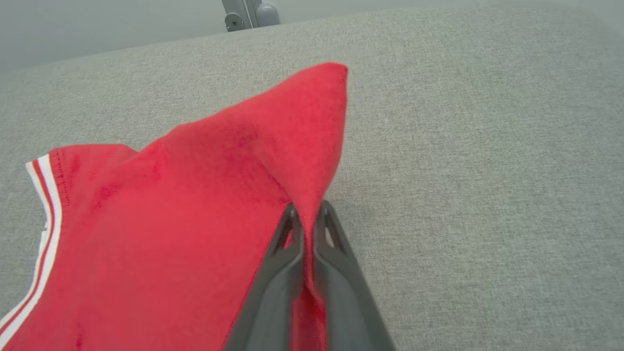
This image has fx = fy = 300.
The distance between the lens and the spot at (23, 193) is 8.7 inches.
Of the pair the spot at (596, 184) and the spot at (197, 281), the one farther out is the spot at (596, 184).
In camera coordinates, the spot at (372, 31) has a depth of 11.6 inches.
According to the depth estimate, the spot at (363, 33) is 11.6 inches from the camera.
